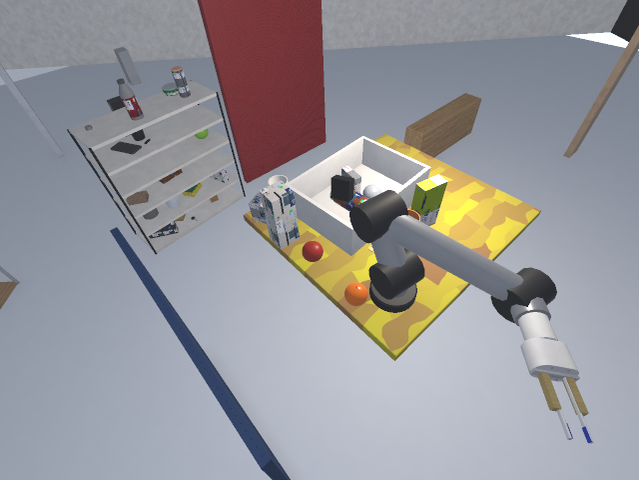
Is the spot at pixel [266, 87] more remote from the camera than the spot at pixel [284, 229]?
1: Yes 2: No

1

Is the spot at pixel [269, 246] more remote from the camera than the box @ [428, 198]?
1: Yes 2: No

1

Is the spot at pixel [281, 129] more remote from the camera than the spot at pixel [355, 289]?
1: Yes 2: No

1

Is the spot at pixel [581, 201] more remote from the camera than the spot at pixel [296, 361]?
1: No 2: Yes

2

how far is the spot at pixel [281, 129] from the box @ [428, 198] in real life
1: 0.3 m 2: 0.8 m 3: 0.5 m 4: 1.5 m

4

